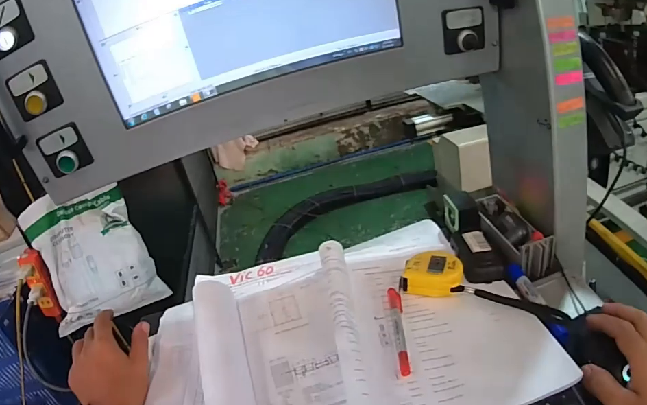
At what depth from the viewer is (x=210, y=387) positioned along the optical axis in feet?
1.250

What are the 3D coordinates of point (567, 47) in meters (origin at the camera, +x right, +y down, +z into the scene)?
(0.285, -0.188, 0.415)

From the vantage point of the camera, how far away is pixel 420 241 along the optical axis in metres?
0.606

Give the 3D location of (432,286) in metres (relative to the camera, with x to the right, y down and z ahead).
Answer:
(0.126, 0.096, 0.470)

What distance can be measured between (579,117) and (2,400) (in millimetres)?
1328

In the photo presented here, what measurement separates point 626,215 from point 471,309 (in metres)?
0.905

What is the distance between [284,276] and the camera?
1.882ft

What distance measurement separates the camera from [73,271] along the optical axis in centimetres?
64.3

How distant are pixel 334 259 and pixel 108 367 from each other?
0.299 m

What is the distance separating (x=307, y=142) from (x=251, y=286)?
11.063 ft

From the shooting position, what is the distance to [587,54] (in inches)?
19.24

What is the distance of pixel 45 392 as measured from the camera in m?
0.810

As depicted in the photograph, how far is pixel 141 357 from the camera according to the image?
448 millimetres

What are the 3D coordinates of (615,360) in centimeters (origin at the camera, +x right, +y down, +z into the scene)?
(27.6, 14.0, 30.5)

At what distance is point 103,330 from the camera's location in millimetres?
433

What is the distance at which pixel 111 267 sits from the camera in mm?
682

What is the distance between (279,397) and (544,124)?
17.27 inches

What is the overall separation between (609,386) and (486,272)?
0.731ft
